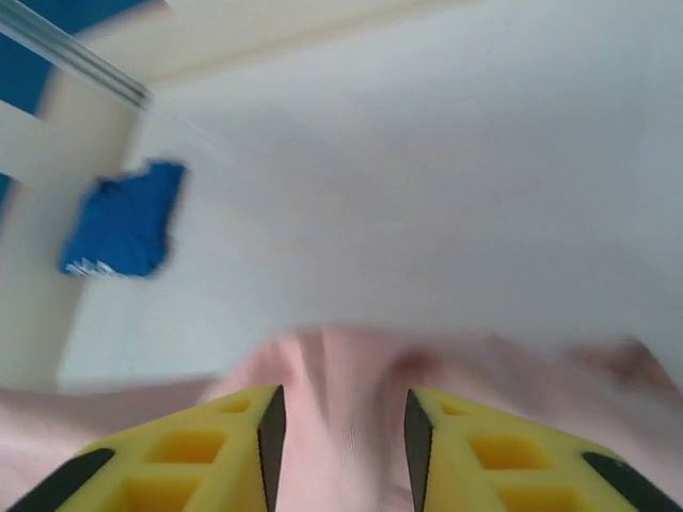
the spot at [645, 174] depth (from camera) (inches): 12.3
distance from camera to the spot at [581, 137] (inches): 13.6
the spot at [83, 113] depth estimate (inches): 29.3
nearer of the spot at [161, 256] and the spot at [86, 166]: spot at [161, 256]
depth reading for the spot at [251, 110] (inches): 23.4
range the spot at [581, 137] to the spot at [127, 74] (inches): 29.8
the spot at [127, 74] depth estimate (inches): 30.0
